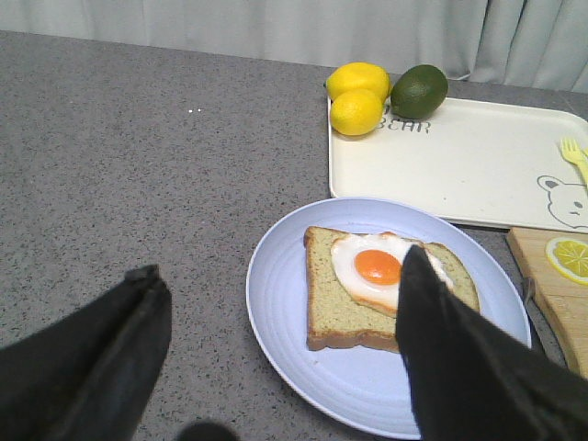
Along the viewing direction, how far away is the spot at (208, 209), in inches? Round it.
18 inches.

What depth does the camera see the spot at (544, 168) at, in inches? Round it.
22 inches.

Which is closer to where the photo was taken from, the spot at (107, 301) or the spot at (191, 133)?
The spot at (107, 301).

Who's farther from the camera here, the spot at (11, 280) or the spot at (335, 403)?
The spot at (11, 280).

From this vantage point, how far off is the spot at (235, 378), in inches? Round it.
13 inches.

